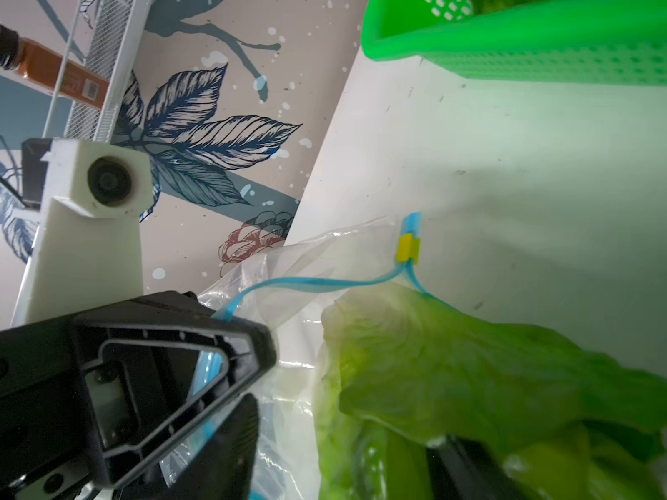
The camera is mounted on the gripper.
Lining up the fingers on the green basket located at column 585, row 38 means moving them 0.080 m to the right and 0.104 m up.
